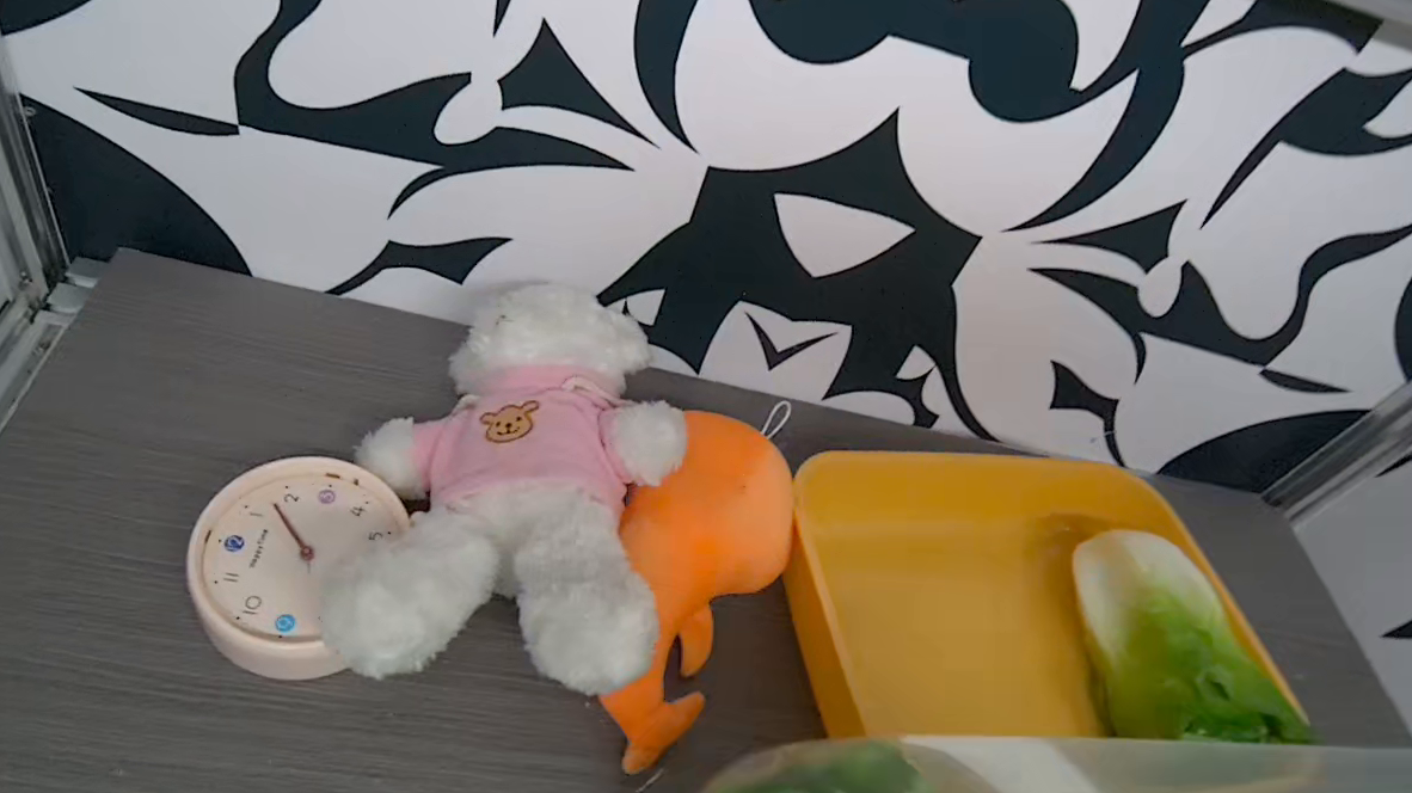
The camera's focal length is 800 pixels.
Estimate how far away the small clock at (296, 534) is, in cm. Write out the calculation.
Physical size: about 12.6 cm
Edges: (237, 663), (332, 458)
Size in the image = sqrt((332 - 237)^2 + (663 - 458)^2) = 226 px
Depth = focal length * physical size / size in the image = 800 * 12.6 / 226 = 44.6 cm
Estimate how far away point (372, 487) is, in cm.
49.5
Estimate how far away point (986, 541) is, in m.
0.660
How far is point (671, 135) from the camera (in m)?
0.559
